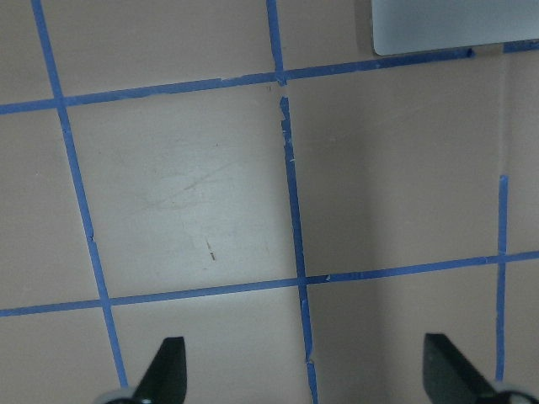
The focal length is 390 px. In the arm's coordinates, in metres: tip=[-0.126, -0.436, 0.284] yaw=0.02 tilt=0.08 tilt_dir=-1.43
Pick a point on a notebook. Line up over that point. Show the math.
Notebook: pixel (455, 26)
Spot straight below the gripper: (281, 202)
Error right in the image ≈ 0.182 m
Error up in the image ≈ 0.184 m
Image right, in the arm's axes = (cos(yaw), sin(yaw)) = (cos(0.02), sin(0.02)) = (1.000, 0.020)
Image up, in the arm's axes = (-sin(yaw), cos(yaw)) = (-0.020, 1.000)
Move = error right * image right + error up * image up = 0.182 * (1.000, 0.020) + 0.184 * (-0.020, 1.000) = (0.178, 0.188) m
New position = tip + move = (-0.126, -0.436) + (0.178, 0.188) = (0.052, -0.248) m
Length of the move = sqrt(0.178^2 + 0.188^2) = 0.259 m
Lined up before moving (within 0.02 m)? 0.259 >= 0.02, so no
